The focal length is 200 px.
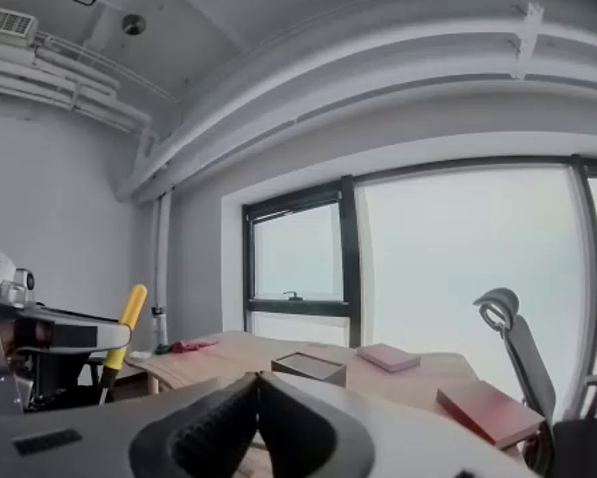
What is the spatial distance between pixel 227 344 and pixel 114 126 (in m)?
2.47

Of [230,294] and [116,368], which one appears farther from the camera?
[230,294]

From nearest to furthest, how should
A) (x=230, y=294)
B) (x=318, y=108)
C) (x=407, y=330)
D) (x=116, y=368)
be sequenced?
(x=116, y=368) < (x=318, y=108) < (x=407, y=330) < (x=230, y=294)

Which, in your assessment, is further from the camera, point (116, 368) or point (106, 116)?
point (106, 116)

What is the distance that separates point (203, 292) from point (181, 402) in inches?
66.44

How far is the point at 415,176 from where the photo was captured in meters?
1.31

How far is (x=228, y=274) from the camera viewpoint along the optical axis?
1528 mm

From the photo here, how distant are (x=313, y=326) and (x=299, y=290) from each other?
296 mm

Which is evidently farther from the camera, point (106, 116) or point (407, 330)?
point (106, 116)

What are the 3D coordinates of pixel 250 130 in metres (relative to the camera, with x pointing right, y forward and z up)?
(-0.268, 1.154, 0.658)

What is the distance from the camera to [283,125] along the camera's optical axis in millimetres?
1205

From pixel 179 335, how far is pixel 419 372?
1.95 m

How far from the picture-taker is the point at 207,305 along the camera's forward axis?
1478 mm

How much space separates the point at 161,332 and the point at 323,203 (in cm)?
132.9

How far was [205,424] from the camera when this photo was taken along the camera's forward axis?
0.05m

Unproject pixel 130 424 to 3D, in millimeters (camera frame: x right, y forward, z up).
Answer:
(-49, 32, -55)

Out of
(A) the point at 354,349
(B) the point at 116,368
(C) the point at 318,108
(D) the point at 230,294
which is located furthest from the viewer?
(D) the point at 230,294

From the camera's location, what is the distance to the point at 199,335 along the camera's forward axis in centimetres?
147.1

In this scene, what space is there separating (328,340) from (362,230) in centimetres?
80.9

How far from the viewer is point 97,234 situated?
4.521 ft

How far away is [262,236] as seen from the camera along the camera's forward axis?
1.77 meters

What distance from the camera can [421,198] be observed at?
1.28 metres

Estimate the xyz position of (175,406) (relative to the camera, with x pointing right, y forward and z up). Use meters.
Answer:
(-0.042, 0.048, -0.059)
